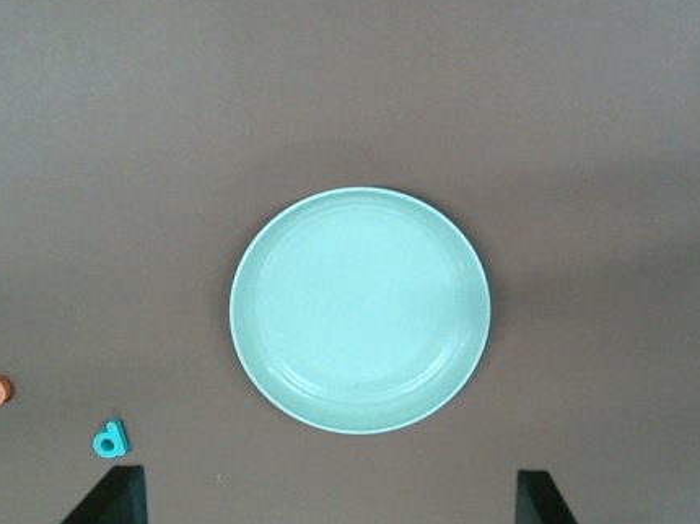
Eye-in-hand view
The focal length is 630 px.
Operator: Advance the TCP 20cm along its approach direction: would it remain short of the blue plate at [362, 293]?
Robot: yep
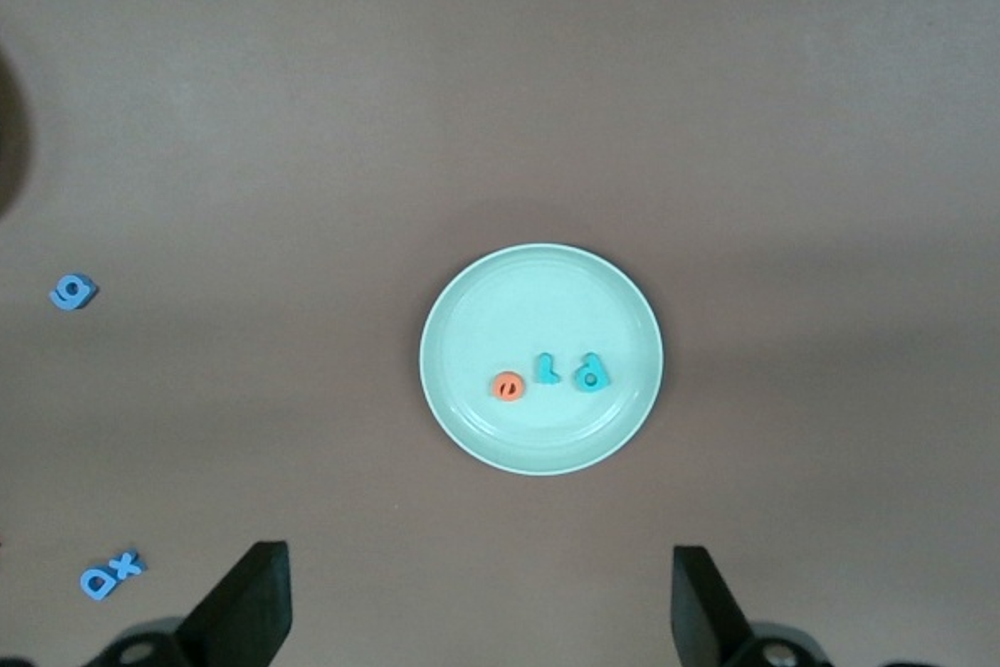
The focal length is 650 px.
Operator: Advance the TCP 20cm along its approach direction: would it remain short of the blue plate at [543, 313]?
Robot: yep
